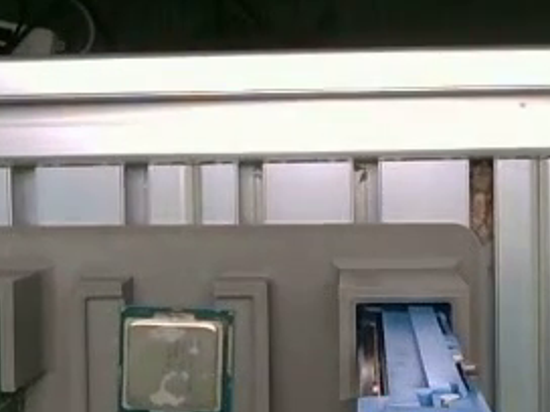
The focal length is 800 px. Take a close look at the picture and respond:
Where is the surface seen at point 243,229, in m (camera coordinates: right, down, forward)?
(-0.010, 0.007, 0.271)

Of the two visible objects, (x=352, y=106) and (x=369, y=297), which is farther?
(x=352, y=106)

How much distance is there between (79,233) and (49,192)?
0.020m

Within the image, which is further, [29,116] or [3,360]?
[29,116]

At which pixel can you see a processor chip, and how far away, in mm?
(176, 364), 263 mm

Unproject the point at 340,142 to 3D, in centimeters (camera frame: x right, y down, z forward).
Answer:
(2.3, -2.2, 27.2)

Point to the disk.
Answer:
(423,376)

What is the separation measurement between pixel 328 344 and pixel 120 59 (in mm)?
120

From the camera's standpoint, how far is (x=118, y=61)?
0.279 meters

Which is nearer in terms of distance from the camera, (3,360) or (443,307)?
(443,307)

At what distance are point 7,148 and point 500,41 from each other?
886 millimetres

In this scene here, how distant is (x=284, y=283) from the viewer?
0.268 meters

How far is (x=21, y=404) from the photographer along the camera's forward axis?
0.917 feet

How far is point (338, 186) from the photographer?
27.3 cm

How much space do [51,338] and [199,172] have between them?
0.240ft

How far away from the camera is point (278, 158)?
27.5 cm

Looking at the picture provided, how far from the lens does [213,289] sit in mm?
265

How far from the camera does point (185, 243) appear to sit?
0.272 metres

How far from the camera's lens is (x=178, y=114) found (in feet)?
0.913
